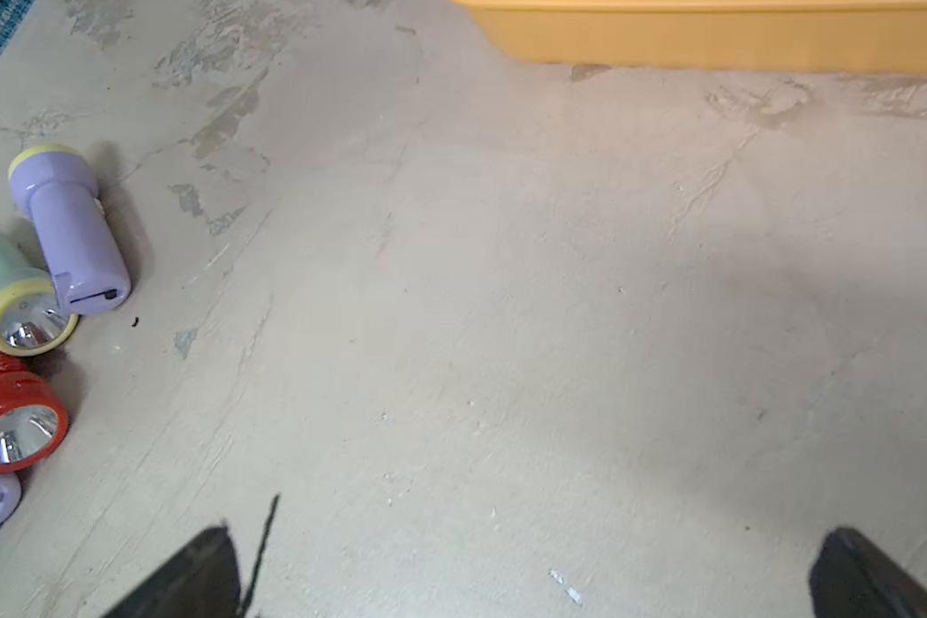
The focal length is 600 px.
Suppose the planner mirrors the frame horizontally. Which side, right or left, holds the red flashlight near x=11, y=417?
right

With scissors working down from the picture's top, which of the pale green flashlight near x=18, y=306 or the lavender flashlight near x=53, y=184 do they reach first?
the lavender flashlight

